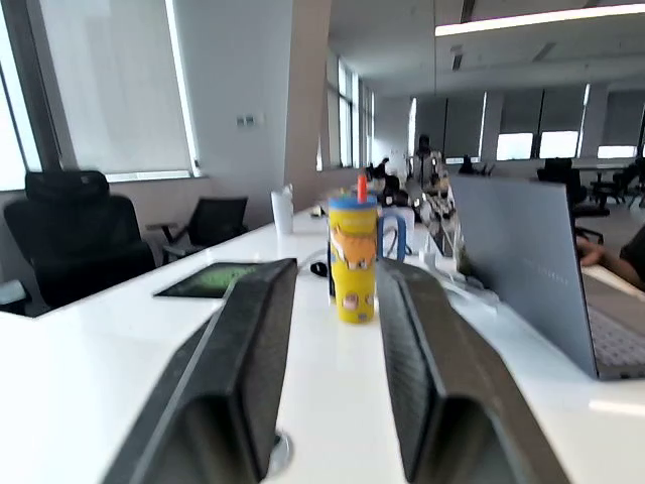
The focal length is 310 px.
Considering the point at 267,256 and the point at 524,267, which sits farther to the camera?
the point at 267,256

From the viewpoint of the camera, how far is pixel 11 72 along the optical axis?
1.366 m

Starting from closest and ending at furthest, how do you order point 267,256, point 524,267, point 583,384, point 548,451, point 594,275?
point 548,451 → point 583,384 → point 524,267 → point 594,275 → point 267,256

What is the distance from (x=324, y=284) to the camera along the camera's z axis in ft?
2.336

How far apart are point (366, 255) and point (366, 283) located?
51mm

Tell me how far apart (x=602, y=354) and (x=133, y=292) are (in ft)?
2.857

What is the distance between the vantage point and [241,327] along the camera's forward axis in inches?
2.40

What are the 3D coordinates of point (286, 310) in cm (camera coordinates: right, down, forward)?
(-1.1, 1.4, 8.2)

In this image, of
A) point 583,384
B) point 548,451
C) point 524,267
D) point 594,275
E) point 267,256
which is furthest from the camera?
point 267,256

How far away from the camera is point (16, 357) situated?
1.510ft

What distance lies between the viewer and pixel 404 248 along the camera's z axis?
524mm

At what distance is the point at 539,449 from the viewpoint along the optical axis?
0.156 ft

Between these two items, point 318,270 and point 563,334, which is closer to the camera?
point 563,334

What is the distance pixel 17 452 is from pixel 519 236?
2.068 feet

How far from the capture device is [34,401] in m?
0.366

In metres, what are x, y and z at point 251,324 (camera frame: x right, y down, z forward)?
(-0.016, 0.014, 0.062)

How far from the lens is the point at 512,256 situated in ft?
1.541

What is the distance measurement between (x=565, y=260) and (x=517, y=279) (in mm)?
141

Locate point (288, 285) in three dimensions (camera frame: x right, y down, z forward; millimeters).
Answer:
(-11, 8, 85)

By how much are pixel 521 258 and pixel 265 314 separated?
0.477 m

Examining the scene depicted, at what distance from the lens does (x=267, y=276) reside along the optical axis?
0.075 m

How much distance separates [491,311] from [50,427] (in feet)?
2.101

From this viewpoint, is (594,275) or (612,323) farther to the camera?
(594,275)
